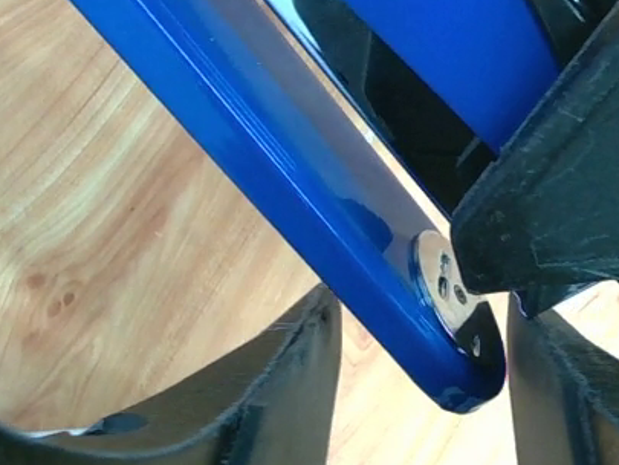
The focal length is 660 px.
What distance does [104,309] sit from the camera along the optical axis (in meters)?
0.24

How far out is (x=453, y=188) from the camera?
0.12m

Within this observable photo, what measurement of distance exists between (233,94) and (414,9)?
0.03 m

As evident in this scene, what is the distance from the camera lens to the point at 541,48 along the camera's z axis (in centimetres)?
9.3

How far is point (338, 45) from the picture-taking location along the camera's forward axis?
0.10 metres

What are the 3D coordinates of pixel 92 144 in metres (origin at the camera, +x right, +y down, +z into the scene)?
(-0.072, -0.030, 0.239)

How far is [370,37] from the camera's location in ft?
0.34

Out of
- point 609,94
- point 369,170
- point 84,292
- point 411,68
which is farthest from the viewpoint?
point 84,292

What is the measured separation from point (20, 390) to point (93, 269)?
4.4 cm

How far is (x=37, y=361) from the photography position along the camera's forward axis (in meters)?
0.23

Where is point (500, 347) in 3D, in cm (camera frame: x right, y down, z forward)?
(3.7, 2.2, 12.4)

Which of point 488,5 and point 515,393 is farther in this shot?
point 515,393

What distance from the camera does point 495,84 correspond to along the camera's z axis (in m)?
0.10

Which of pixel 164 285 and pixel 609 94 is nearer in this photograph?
pixel 609 94

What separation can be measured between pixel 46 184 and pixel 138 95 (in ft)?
0.14

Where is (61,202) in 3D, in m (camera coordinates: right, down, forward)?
(-0.080, -0.010, 0.237)

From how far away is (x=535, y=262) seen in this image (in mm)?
92

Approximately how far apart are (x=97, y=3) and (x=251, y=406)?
59 millimetres

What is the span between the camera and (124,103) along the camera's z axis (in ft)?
0.79

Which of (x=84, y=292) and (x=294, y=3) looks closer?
(x=294, y=3)

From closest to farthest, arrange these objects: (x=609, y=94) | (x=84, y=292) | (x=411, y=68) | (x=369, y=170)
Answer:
(x=609, y=94) → (x=411, y=68) → (x=369, y=170) → (x=84, y=292)

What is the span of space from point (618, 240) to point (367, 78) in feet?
0.15
